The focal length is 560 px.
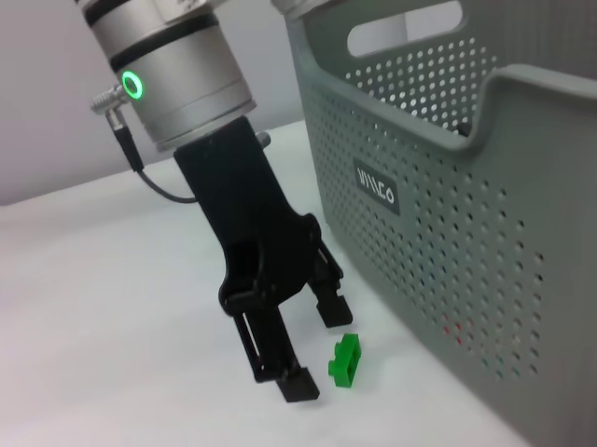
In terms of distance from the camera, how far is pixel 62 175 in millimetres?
692

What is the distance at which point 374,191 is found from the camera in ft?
1.095

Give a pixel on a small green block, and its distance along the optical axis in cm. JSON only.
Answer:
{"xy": [344, 359], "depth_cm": 33.8}

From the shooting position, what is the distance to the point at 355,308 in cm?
39.9

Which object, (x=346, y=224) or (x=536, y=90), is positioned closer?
(x=536, y=90)

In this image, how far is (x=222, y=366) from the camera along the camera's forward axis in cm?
37.3

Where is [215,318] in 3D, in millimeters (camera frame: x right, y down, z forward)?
(-65, 68, 417)

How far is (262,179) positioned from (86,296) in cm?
26.5

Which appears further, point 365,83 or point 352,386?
point 365,83

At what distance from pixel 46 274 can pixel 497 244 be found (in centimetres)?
41.7

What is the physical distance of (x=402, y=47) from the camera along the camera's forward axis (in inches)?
19.23

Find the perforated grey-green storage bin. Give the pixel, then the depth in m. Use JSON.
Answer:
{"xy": [466, 242], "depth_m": 0.260}

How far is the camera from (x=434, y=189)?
26.9 centimetres

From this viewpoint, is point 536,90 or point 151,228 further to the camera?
point 151,228

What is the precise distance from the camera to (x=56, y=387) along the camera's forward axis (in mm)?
383

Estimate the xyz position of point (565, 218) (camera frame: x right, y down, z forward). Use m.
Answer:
(0.091, -0.003, 0.199)

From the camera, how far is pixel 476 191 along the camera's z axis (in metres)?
0.239

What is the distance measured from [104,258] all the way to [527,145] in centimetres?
41.5

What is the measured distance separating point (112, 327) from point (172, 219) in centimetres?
15.7
